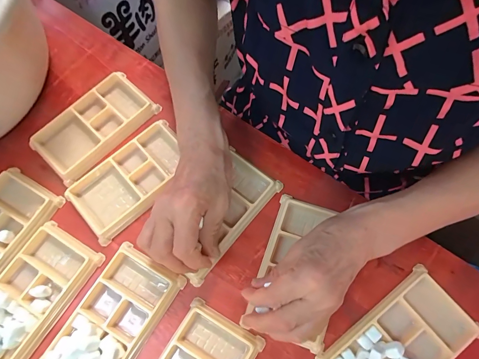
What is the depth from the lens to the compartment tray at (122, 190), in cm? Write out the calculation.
Opposite edges: (79, 214), (176, 139)
Actual size parallel to the image plane ~ 13.7 cm
Apparent size = sqrt((176 - 79)**2 + (214 - 139)**2) = 123 px
Focal length ~ 300 px
Distance = focal length * actual size / apparent size = 300 * 13.7 / 123 = 33.4 cm
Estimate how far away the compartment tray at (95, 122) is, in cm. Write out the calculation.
Opposite edges: (47, 163), (138, 88)
Actual size parallel to the image plane ~ 13.8 cm
Apparent size = sqrt((138 - 47)**2 + (163 - 88)**2) = 118 px
Distance = focal length * actual size / apparent size = 300 * 13.8 / 118 = 35.1 cm
